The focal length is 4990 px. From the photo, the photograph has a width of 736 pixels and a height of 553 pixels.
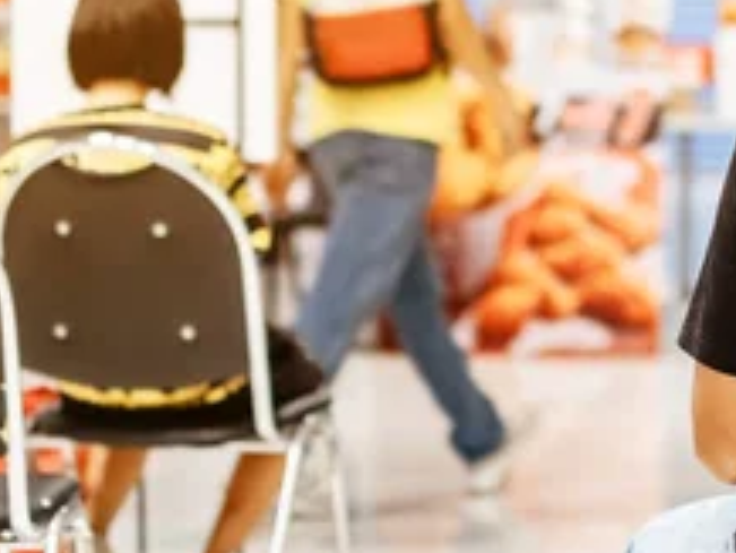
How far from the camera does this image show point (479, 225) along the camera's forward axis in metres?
16.5

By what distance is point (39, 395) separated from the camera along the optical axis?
28.4 feet

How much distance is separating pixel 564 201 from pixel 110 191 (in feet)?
30.0

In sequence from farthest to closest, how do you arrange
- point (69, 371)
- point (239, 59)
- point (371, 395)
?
point (371, 395) → point (239, 59) → point (69, 371)

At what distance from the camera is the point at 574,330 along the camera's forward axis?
1648 cm

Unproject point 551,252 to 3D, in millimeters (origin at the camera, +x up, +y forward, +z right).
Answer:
(79, 16536, 607)

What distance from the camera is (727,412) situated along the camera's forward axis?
167 inches

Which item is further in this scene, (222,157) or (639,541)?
(222,157)

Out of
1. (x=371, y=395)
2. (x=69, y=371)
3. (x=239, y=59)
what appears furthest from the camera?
(x=371, y=395)

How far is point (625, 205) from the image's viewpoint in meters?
16.5

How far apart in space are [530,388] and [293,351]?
23.3 ft

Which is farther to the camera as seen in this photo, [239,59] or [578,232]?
[578,232]

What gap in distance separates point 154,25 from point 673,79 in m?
9.21

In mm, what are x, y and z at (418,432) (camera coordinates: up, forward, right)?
(-420, 13443, 137)

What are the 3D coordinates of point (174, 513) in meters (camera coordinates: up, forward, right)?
(-0.51, 10.84, -0.42)

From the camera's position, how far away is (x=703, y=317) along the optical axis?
4223 mm

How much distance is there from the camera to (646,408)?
14.1 metres

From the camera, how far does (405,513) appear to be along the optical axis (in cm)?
1103

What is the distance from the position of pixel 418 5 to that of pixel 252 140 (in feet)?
1.74

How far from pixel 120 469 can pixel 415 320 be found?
226 cm

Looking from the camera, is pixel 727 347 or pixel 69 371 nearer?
pixel 727 347

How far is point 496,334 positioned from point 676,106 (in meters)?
1.00

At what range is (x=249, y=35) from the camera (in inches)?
412
